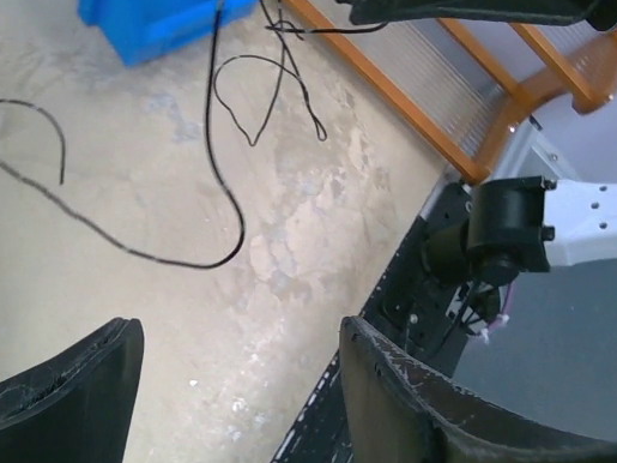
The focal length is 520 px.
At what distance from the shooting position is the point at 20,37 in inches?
16.75

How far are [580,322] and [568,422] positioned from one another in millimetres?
130

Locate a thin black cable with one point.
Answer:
(108, 236)

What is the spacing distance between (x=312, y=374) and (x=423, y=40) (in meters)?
0.433

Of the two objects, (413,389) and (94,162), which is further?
(94,162)

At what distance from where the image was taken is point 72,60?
0.444m

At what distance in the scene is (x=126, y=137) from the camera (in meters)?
0.451

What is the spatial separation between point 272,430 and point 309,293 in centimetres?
13.1

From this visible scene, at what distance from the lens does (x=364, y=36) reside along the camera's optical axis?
614 mm

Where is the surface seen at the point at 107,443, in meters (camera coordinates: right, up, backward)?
(-0.045, -0.048, -0.111)

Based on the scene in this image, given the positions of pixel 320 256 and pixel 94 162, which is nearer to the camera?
pixel 94 162

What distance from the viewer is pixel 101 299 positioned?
0.403 meters

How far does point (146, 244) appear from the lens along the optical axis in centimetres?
43.5

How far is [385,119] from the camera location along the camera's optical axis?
0.617 metres

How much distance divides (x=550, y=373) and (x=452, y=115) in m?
0.330

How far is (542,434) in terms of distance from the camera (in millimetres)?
71

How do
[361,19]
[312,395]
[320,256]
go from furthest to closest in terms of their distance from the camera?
[320,256] → [312,395] → [361,19]

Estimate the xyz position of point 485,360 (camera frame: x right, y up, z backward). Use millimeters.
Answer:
(195, -143, -585)
